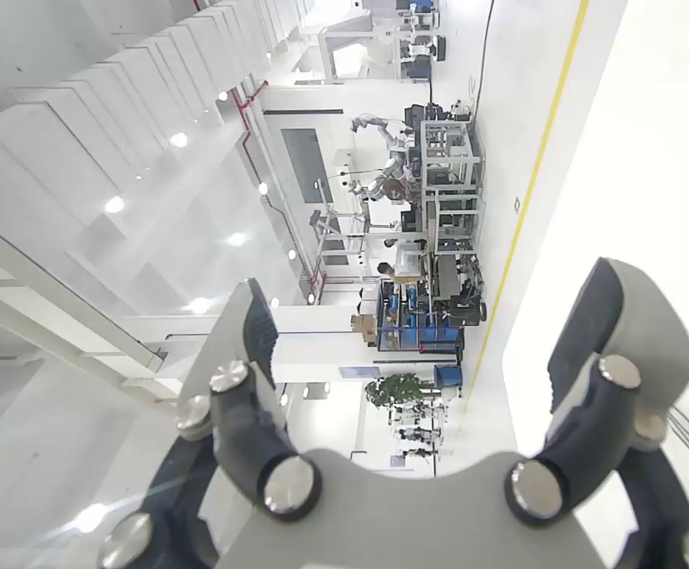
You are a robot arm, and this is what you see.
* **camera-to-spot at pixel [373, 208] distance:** 18 feet.
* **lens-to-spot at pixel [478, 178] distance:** 13 feet.
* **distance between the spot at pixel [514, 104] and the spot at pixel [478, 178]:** 5 feet.
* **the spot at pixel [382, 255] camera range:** 21 feet.
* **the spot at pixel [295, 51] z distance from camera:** 22 feet.
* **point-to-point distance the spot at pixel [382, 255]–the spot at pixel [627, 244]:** 20 feet.
